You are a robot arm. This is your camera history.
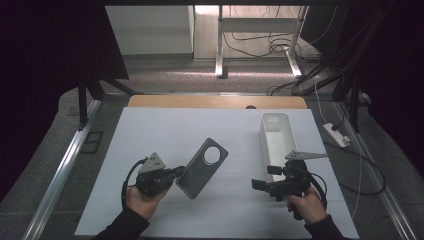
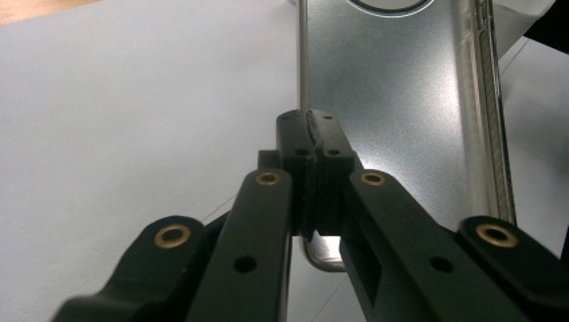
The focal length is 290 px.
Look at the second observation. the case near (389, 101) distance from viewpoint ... 6.2 inches
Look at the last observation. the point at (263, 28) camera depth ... 13.9 inches
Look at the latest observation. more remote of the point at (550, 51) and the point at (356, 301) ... The point at (550, 51)
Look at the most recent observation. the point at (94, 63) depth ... 10.8 inches
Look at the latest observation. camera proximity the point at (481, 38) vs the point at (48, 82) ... The point at (481, 38)
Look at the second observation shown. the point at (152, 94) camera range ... 10.3 inches
